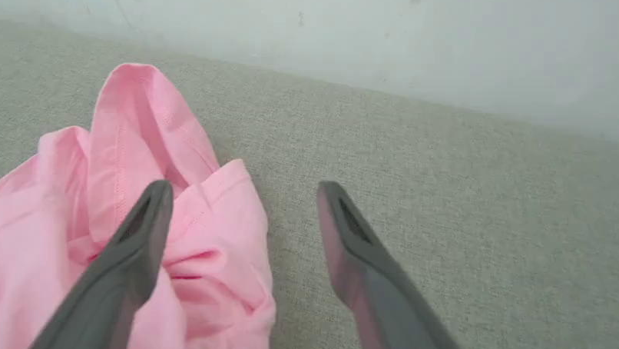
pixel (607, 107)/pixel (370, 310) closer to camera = pixel (370, 310)
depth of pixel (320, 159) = 11.6 inches
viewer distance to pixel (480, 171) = 12.5 inches
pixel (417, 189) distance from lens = 11.4 inches
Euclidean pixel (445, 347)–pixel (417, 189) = 9.1 inches
